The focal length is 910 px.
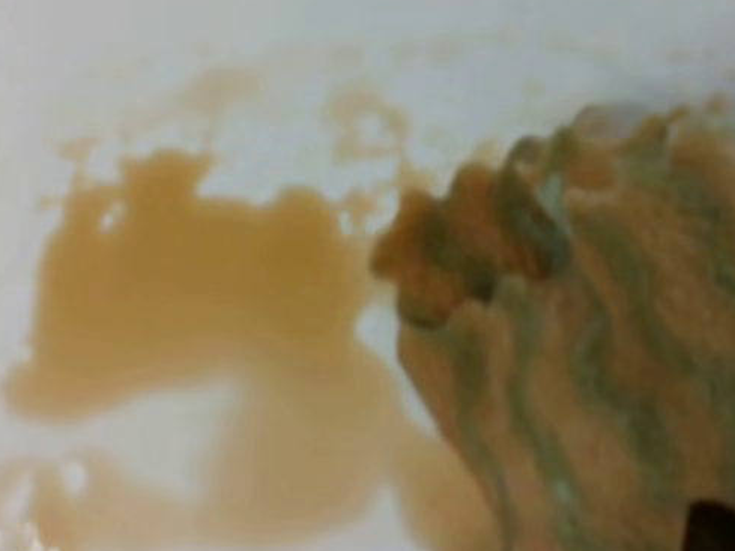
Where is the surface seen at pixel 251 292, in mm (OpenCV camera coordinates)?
(-22, 3, 173)

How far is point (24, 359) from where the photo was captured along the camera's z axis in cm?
18.3

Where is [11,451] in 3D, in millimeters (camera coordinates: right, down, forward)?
(-70, 35, 181)

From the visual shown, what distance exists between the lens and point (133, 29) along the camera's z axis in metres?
0.18

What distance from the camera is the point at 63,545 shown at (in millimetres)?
178

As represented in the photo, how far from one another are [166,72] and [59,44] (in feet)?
0.08

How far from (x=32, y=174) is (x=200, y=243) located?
3.8cm

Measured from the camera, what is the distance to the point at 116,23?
18.5 centimetres

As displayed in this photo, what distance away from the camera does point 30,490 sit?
0.18 meters

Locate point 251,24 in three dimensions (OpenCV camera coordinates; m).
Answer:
(-0.022, -0.048, 0.179)

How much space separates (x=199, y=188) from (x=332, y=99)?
0.101ft

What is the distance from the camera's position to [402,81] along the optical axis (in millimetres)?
171

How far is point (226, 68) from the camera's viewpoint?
179 millimetres

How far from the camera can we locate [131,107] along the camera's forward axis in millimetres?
183

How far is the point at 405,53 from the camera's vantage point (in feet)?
0.56

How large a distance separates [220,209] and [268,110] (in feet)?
0.07

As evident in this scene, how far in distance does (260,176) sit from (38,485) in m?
0.07
